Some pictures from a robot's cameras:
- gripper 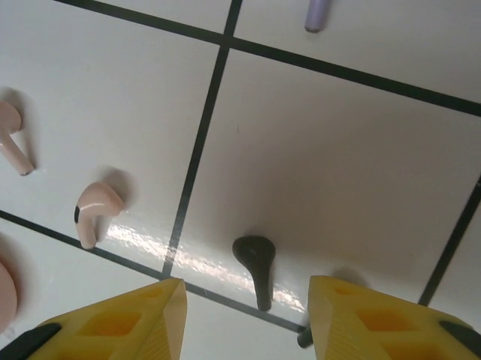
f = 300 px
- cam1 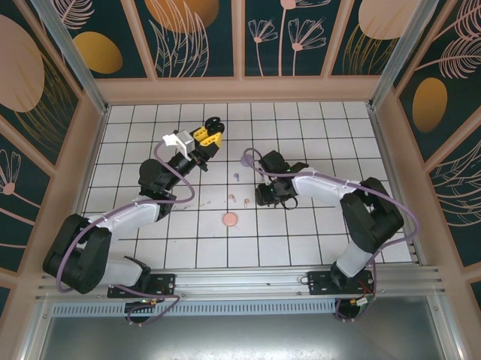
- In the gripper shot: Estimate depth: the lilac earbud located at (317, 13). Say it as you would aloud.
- ninety-seven millimetres
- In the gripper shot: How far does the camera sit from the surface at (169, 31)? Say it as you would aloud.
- one hundred ten millimetres
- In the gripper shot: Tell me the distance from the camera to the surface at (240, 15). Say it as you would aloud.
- one hundred five millimetres
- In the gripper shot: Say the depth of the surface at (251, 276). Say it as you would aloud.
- one hundred twenty-two millimetres
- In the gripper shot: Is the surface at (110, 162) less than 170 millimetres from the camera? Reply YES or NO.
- YES
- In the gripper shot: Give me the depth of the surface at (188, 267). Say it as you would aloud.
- one hundred twenty-six millimetres
